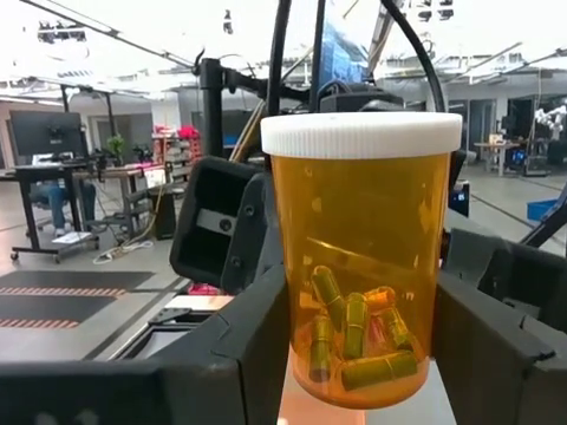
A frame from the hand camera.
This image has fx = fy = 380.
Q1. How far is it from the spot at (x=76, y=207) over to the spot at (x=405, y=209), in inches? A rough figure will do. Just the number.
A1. 183

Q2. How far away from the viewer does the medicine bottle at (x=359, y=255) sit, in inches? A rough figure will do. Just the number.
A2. 3

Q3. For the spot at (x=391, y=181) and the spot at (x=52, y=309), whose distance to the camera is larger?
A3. spot at (x=52, y=309)

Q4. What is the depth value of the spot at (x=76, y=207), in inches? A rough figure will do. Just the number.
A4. 165

